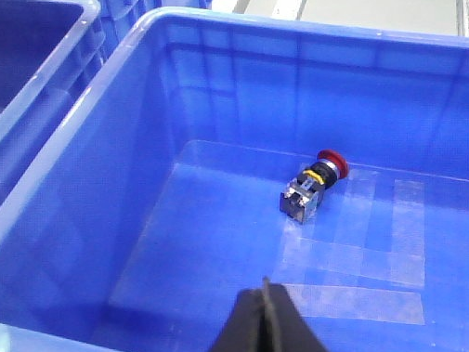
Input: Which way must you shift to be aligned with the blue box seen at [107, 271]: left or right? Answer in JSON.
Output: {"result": "left"}
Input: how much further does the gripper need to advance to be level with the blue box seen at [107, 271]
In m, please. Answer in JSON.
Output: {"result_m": 0.254}
